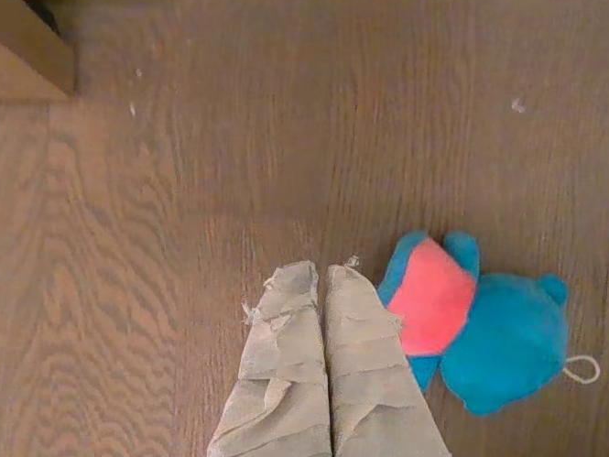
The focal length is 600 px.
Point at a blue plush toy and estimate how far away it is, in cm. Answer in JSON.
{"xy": [501, 359], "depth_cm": 46.9}
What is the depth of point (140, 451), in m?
0.569
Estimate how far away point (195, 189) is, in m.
0.547
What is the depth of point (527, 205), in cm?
53.7
